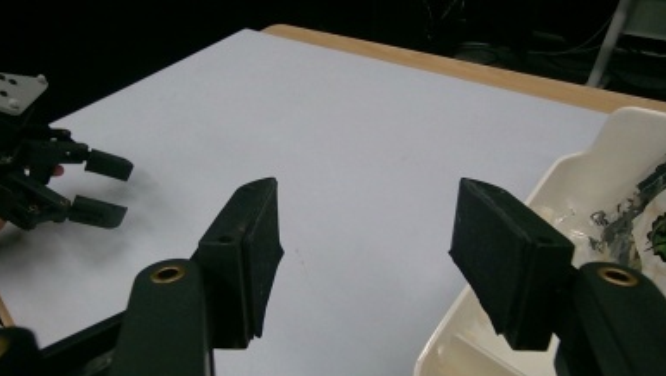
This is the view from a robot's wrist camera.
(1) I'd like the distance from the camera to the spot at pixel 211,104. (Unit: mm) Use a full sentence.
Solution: The camera depth at the spot at pixel 211,104 is 502mm.
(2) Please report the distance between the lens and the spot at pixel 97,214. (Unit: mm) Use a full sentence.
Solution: The z-distance from the camera to the spot at pixel 97,214 is 319mm.
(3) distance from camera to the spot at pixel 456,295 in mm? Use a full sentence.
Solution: In camera coordinates, the spot at pixel 456,295 has a depth of 264mm.
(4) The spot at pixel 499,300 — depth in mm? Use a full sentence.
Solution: The spot at pixel 499,300 sits 82mm from the camera.
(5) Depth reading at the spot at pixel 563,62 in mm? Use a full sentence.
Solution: The distance from the camera to the spot at pixel 563,62 is 1665mm.
